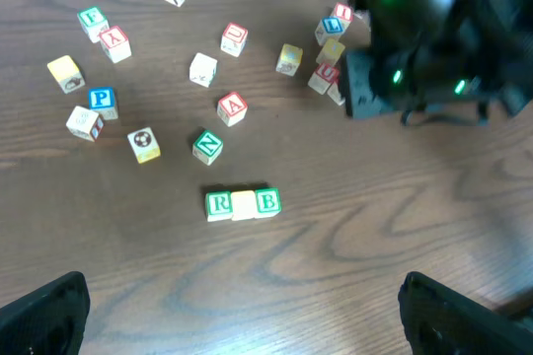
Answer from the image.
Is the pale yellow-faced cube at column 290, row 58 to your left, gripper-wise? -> no
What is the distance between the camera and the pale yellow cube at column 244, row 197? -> 40 cm, roughly.
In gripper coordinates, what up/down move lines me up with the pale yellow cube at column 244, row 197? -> It's 12 cm down in the gripper's frame.
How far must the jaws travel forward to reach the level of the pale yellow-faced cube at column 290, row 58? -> Looks like 43 cm.
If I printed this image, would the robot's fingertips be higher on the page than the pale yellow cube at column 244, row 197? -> No.
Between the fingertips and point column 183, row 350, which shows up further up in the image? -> In the image, the fingertips appear further up.
